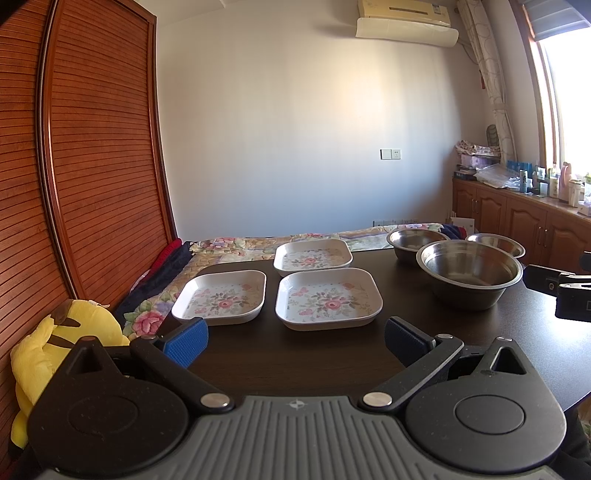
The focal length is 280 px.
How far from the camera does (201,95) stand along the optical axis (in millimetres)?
1939

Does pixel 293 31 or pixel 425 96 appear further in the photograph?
pixel 425 96

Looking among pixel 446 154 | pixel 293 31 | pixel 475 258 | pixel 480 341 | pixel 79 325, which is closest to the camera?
pixel 480 341

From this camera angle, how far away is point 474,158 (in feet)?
5.852

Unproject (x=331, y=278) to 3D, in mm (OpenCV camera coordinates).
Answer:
(58, 39, 468)

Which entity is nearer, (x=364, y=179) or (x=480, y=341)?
(x=480, y=341)

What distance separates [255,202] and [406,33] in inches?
78.30

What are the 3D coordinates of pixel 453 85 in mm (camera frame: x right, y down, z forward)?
(1384, -1525, 1811)

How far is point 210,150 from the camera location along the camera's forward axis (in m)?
2.115

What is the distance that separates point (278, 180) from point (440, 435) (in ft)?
7.418

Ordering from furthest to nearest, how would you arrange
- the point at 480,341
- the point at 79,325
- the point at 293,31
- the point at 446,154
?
the point at 446,154 > the point at 293,31 > the point at 79,325 > the point at 480,341

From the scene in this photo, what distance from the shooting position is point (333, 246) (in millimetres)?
602

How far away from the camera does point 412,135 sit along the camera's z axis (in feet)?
6.626

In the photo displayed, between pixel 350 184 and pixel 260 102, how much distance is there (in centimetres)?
101.1

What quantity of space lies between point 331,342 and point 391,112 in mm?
2211

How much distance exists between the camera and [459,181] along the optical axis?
2007 mm

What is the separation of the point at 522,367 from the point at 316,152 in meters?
2.228

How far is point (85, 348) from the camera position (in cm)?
7.6

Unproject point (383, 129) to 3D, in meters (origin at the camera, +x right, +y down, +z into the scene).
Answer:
(0.701, -1.044, 2.020)

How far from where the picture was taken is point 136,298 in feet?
2.842

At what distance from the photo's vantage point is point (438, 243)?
0.429 m

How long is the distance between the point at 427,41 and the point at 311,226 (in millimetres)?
2018

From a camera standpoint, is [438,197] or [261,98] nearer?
[261,98]
